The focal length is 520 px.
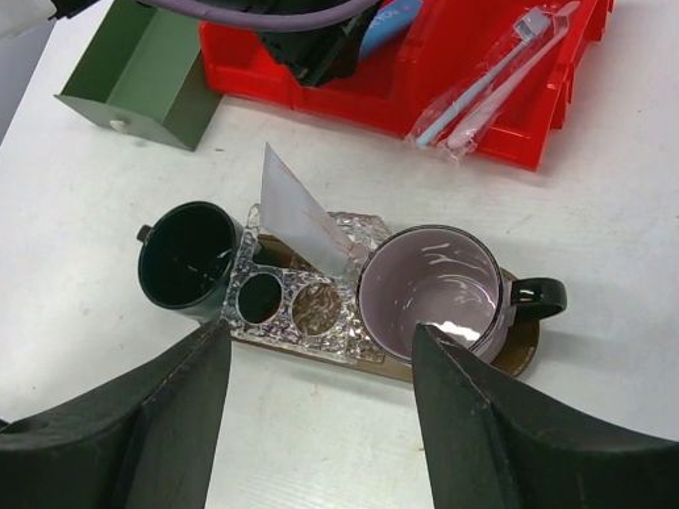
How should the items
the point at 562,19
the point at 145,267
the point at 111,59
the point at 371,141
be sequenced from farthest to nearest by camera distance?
1. the point at 111,59
2. the point at 371,141
3. the point at 562,19
4. the point at 145,267

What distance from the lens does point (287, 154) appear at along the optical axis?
531mm

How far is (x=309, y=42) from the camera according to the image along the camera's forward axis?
0.37m

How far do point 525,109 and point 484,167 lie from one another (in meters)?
0.06

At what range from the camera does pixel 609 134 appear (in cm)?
41.6

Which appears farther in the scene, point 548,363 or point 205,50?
point 205,50

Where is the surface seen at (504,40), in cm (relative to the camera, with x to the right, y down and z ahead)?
(14.0, -18.2, 44.5)

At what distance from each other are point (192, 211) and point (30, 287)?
0.33 metres

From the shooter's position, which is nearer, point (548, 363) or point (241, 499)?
point (548, 363)

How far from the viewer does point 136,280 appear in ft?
1.81

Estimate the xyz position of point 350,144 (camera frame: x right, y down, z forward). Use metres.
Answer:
(0.011, -0.107, 0.506)

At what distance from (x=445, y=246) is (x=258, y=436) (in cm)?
23.9

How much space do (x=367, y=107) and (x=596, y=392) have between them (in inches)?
11.33

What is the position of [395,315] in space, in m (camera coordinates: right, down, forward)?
(0.040, 0.044, 0.373)

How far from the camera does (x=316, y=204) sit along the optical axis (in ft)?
1.04

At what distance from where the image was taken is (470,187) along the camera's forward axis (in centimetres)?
44.4

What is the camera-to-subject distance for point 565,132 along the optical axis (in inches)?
16.92

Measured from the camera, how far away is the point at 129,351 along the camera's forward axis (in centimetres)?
52.3

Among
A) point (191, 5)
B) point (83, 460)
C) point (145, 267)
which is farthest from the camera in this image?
point (145, 267)

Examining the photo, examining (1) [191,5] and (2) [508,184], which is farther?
(2) [508,184]

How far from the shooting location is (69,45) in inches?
29.49

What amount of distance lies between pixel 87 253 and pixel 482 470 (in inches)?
23.67

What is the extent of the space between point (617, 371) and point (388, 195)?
23.0cm
